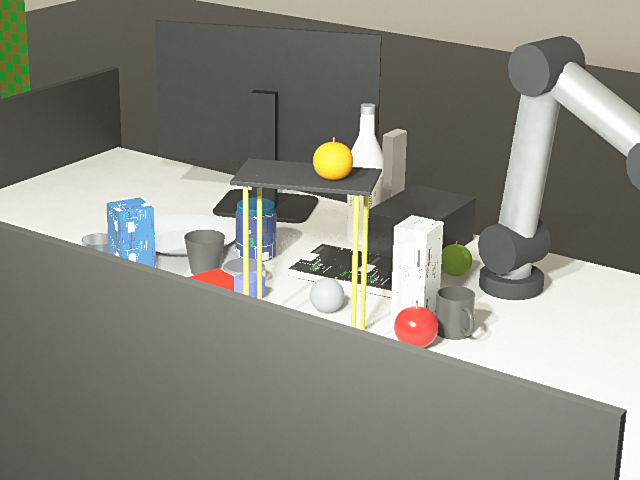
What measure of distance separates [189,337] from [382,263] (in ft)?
2.62

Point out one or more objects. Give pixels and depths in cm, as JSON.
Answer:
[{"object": "box", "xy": [416, 264], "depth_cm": 251.9}, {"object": "mug", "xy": [455, 312], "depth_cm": 251.3}]

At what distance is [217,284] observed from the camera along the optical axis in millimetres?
2650

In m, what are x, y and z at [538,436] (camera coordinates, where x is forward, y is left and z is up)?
(1.790, -0.284, -0.256)

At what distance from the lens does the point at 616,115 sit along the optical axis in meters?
2.49

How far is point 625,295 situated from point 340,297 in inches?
22.93

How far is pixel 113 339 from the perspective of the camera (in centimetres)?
220.6

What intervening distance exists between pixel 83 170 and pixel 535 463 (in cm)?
187.8

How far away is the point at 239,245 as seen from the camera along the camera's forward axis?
9.389 feet

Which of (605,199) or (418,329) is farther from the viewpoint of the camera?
(605,199)

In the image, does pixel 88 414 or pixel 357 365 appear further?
pixel 88 414

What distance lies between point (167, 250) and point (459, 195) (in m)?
0.64

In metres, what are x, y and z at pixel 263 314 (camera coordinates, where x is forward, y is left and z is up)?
(2.003, 0.082, -0.109)

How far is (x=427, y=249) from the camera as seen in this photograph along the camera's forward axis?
2504 millimetres

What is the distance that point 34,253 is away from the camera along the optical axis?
88.73 inches

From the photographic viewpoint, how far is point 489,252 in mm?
2709

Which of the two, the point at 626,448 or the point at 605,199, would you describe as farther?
the point at 605,199

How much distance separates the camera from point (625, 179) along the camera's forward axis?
211.56 inches
